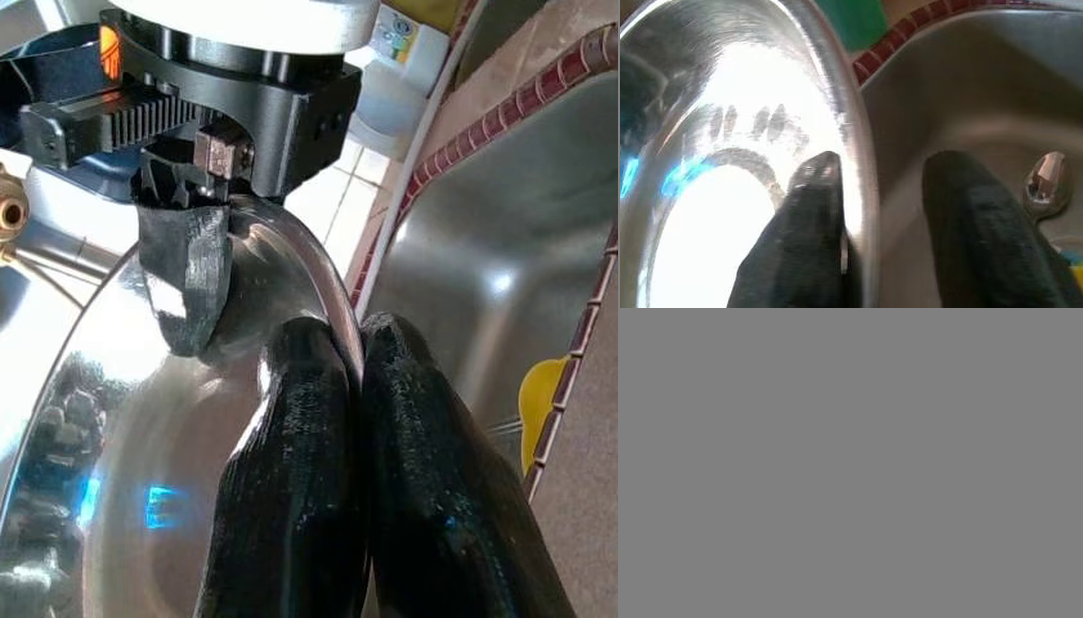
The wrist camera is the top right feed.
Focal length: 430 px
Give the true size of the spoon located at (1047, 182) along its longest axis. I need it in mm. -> 59
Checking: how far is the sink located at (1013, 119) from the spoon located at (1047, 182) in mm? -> 75
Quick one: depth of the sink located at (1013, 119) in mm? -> 432
